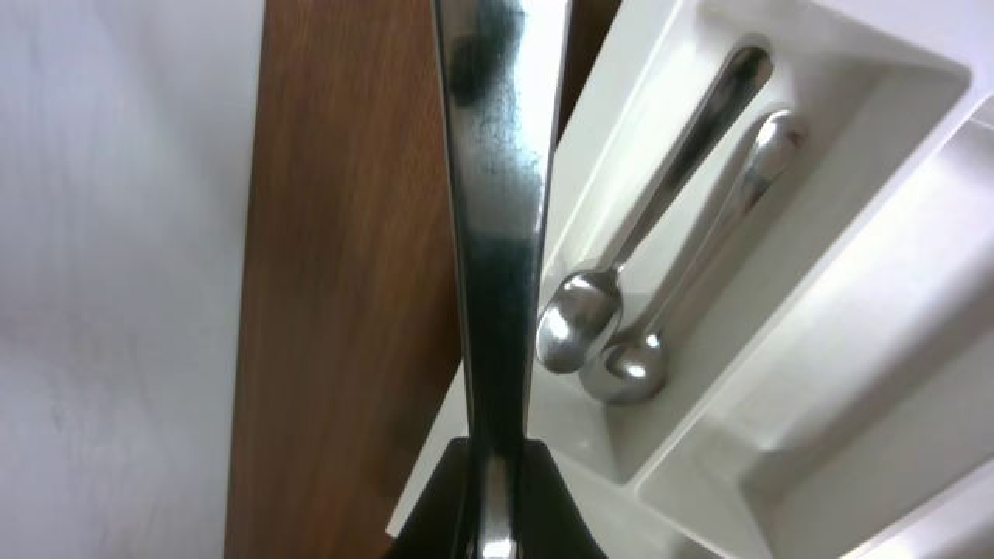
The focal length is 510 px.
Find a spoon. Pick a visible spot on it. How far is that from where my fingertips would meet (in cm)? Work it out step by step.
Where the fingertips would meet: at (491, 462), depth ≈ 9.5 cm
Spoon: at (626, 374), depth ≈ 29.7 cm
Ahead = object depth - fingertip depth = 29.7 - 9.5 = 20.2 cm
Right of the fingertips ≈ 7.9 cm
Down from the fingertips ≈ 2.3 cm
Distance = √(ahead² + right² + down²) = √(20.2² + 7.9² + 2.3²) = 21.8 cm
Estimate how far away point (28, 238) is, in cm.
25.4
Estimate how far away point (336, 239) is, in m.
0.361
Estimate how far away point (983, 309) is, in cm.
22.2
